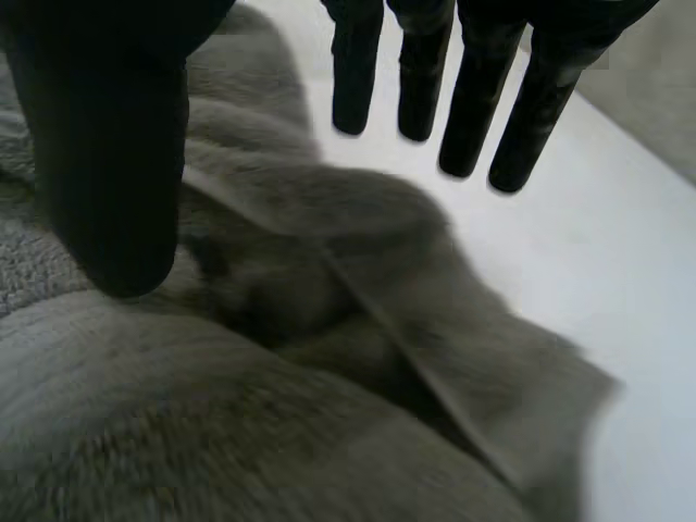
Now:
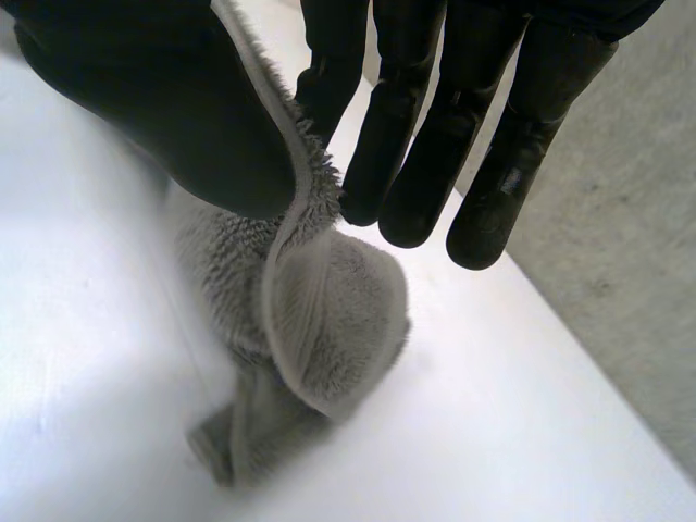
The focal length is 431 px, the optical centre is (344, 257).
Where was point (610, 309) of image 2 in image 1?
out of view
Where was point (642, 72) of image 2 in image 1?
out of view
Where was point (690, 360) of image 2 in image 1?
out of view
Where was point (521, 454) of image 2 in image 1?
out of view
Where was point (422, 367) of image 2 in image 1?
[571, 242]
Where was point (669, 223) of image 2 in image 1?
out of view
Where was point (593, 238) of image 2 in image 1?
out of view
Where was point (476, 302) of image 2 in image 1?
[611, 183]
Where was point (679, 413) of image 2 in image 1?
out of view
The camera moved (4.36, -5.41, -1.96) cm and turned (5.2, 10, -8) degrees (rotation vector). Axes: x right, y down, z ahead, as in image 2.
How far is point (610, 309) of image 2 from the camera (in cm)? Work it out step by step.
In image 1: out of view, so can't triangulate
Depth ≈ 57.9 cm
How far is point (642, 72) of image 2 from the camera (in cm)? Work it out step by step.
In image 1: out of view, so can't triangulate
Depth ≈ 53.9 cm
